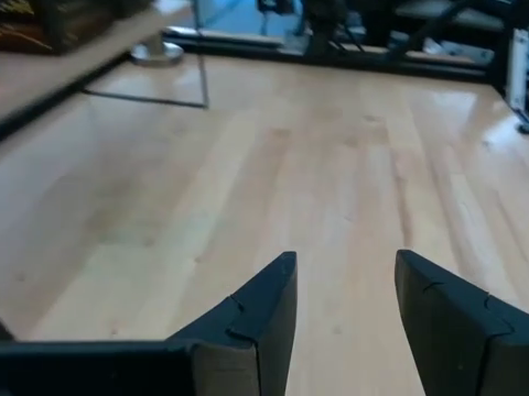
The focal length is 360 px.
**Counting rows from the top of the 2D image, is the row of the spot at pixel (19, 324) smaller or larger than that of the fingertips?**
larger

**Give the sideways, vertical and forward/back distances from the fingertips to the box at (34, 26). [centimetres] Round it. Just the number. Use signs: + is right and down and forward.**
(-21, -9, 19)

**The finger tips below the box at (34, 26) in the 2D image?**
yes

